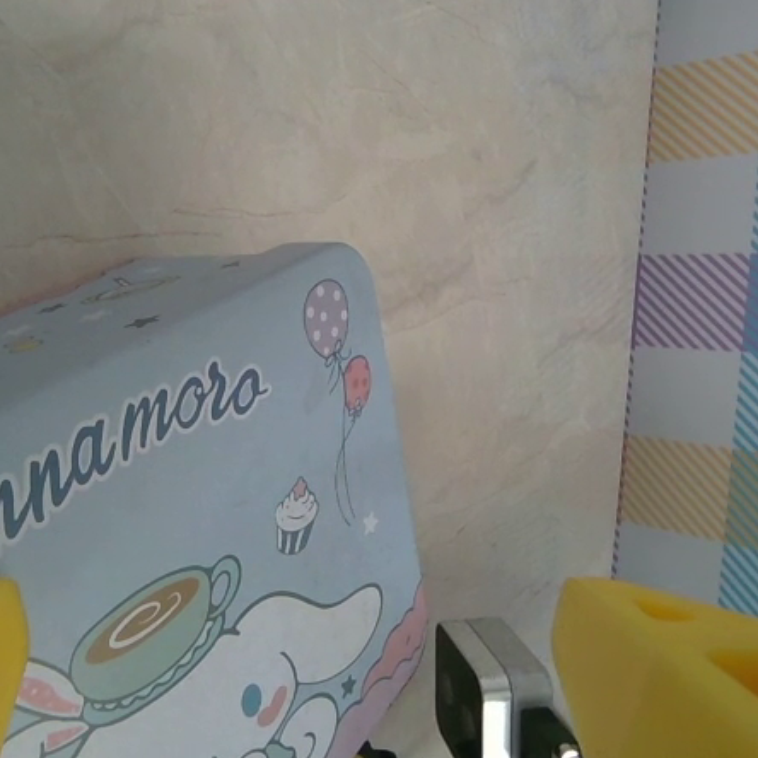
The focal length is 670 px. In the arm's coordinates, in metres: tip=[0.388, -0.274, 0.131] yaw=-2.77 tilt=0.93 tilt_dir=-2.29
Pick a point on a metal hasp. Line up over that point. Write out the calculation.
Metal hasp: at (495, 716)
Going straight down, the gripper lands at: (136, 558)
Offset right in the image: about 0.115 m
Offset up in the image: about -0.078 m
Image right, in the arm's axes = (cos(yaw), sin(yaw)) = (cos(-2.77), sin(-2.77)) = (-0.932, -0.363)
Image up, in the arm's axes = (-sin(yaw), cos(yaw)) = (0.363, -0.932)
Move = offset right * image right + offset up * image up = 0.115 * (-0.932, -0.363) + (-0.078) * (0.363, -0.932) = (-0.135, 0.031) m
Target = tip + move = (0.388, -0.274) + (-0.135, 0.031) = (0.253, -0.243) m
Length of the move = sqrt((-0.135)^2 + 0.031^2) = 0.139 m
Lined up before moving (within 0.02 m)? 0.139 >= 0.02, so no
